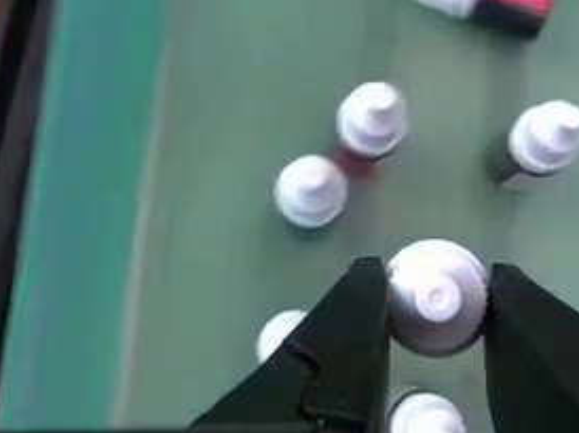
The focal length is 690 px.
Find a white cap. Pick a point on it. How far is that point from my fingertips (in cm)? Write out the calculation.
Where the fingertips would meet: at (453, 301), depth ≈ 11.0 cm
White cap: at (311, 182), depth ≈ 16.2 cm
Forward = object depth − fingertip depth = 16.2 − 11.0 = 5.2 cm
Right of the fingertips ≈ -2.8 cm
Down from the fingertips ≈ -1.9 cm
Distance = √(forward² + right² + down²) = √(5.2² + (-2.8)² + (-1.9)²) = 6.2 cm
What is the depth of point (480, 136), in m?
0.218
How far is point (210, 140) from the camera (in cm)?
20.6
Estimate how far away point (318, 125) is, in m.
0.211
